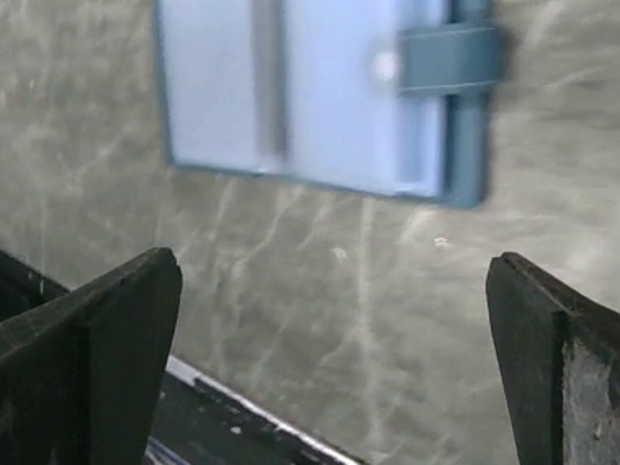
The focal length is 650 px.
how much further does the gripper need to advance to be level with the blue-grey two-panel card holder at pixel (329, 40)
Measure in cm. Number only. 10
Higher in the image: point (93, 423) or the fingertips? The fingertips.
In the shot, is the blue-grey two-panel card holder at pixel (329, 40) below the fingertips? Nope.
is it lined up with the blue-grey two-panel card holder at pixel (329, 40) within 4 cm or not Yep.
